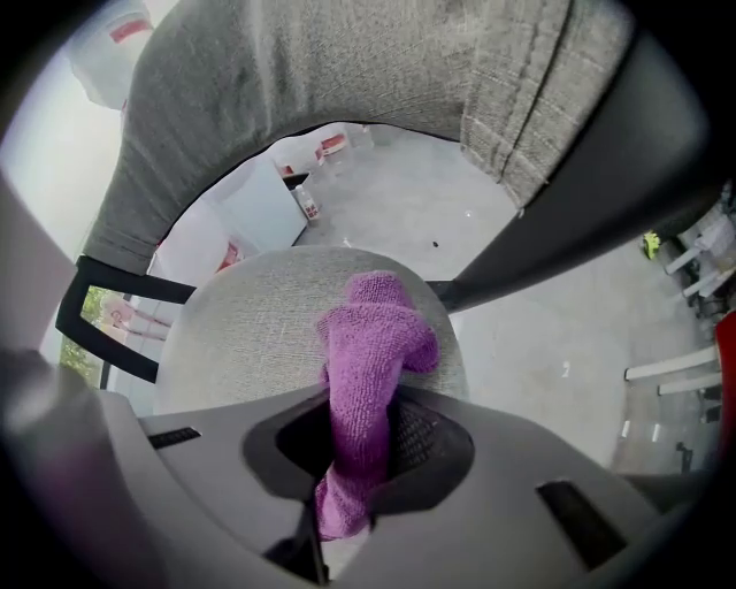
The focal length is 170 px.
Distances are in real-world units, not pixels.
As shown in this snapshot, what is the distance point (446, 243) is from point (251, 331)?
0.737m

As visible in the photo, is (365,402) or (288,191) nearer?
(365,402)

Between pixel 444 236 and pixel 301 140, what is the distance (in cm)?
88.0

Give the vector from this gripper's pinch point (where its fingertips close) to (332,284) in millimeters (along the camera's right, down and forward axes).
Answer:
(-23, -66, 59)

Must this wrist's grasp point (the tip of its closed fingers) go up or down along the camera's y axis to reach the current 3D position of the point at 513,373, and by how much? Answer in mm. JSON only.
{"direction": "down", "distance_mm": 192}

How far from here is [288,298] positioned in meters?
0.169

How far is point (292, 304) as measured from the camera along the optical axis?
0.164 meters

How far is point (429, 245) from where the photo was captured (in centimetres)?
68.2

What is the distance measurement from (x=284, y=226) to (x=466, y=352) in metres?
0.898

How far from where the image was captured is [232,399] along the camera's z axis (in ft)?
0.431

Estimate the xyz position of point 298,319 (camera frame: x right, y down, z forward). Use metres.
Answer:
(-0.061, 0.020, 0.155)

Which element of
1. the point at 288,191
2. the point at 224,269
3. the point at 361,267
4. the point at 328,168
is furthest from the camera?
the point at 328,168

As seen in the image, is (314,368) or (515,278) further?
(314,368)

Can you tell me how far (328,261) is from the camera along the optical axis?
0.182 meters

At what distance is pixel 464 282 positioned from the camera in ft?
0.491

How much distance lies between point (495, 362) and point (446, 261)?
40.5cm

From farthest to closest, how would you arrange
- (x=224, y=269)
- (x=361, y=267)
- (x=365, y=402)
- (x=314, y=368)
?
(x=224, y=269)
(x=361, y=267)
(x=314, y=368)
(x=365, y=402)

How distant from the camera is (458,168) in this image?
2.795ft

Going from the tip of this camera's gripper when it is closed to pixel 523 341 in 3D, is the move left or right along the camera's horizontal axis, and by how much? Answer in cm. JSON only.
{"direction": "right", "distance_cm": 55.1}

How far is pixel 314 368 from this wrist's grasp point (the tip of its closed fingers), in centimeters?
4.2

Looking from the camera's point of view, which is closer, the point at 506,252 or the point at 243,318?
the point at 506,252

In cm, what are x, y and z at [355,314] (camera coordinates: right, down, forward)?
(-0.4, 0.8, 7.7)

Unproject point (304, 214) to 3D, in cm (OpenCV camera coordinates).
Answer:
(-30.7, -42.7, 81.7)

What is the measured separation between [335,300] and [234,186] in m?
0.641

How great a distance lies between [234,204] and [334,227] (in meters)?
0.466

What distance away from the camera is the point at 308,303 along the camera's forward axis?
161mm

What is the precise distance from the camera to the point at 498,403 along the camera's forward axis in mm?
415
